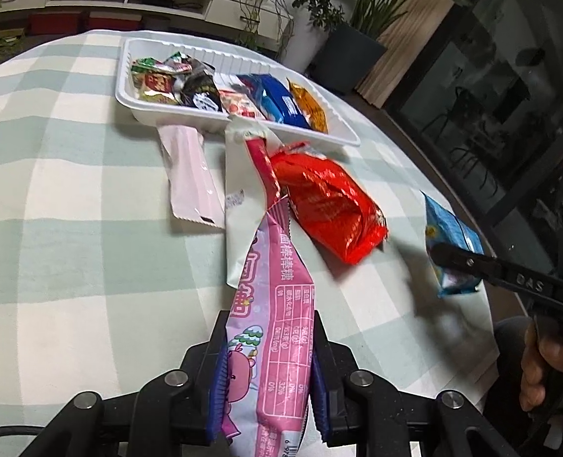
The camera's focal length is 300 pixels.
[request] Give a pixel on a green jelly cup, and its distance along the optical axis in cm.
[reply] I can't see the green jelly cup here.
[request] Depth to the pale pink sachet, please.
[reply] 22.1 cm.
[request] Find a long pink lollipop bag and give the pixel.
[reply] <277, 322>
